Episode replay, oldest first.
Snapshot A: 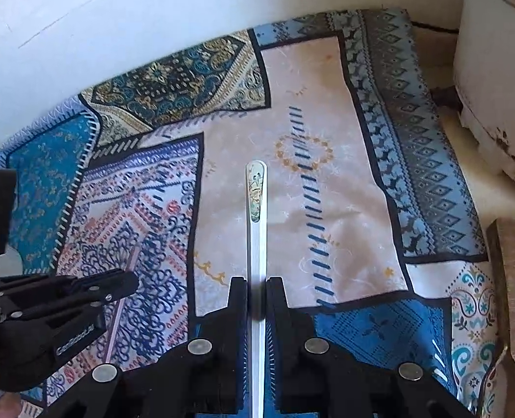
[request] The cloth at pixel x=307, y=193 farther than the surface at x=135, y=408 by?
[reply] approx. 190 mm
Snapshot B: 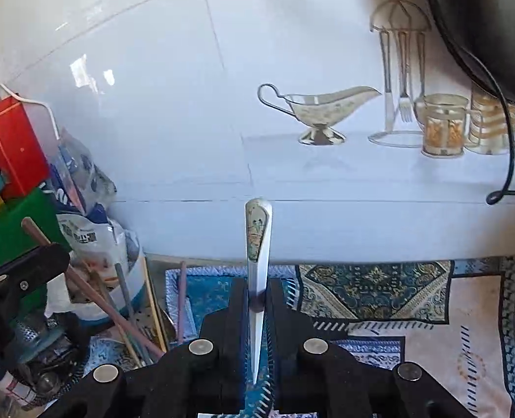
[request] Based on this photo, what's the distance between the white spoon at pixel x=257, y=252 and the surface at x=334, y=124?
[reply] approx. 250 mm
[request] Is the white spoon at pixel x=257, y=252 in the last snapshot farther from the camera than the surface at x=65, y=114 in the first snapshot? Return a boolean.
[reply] false
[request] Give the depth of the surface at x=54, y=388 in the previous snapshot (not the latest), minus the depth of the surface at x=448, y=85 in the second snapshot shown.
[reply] -43 mm
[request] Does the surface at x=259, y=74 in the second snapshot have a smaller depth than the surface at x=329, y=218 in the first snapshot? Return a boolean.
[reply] false
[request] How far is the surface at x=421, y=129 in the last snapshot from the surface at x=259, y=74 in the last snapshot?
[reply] approx. 188 mm
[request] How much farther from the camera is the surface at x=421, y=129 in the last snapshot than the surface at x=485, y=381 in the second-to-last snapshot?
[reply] 149 mm
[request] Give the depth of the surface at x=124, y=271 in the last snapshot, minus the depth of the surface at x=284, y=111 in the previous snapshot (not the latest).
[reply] 133 mm
